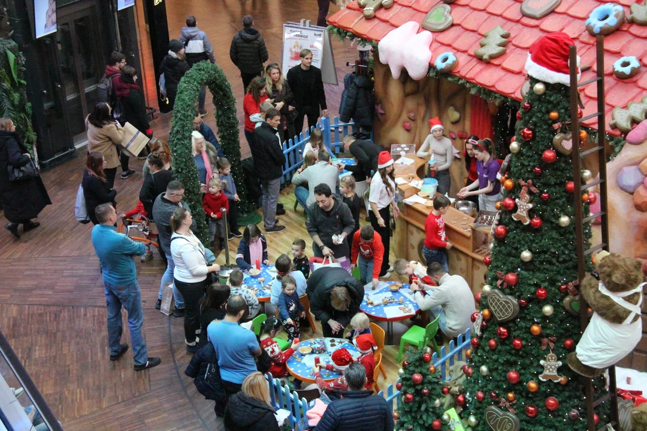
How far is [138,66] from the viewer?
14.4 meters

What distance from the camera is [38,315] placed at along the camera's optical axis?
29.8 ft

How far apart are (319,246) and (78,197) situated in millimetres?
3061

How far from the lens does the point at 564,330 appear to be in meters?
5.32

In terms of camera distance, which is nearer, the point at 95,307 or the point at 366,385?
the point at 366,385

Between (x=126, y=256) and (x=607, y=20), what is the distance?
576 centimetres

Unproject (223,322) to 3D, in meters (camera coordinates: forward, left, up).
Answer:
(6.71, 0.88, -0.94)

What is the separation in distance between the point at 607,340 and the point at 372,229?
390cm

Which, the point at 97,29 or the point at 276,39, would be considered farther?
the point at 276,39

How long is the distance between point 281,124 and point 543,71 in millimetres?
7239

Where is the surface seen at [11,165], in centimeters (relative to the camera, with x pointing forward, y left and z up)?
(1005, 410, 66)

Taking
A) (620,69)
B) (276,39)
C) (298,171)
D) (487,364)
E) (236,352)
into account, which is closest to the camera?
(487,364)

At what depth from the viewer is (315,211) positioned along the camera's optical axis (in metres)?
8.74

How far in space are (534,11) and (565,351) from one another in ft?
17.6

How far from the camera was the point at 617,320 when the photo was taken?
4.88m

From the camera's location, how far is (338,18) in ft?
37.8

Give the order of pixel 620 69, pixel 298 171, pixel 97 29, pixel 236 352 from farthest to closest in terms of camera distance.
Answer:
pixel 97 29, pixel 298 171, pixel 620 69, pixel 236 352

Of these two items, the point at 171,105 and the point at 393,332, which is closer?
the point at 393,332

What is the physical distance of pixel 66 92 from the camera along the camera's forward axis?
13086mm

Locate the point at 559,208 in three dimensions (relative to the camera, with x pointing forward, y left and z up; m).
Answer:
(5.17, -1.60, 0.05)

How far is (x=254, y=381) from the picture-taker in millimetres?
6062

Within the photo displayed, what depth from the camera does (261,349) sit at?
23.0 feet

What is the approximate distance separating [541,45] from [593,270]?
1.56 m
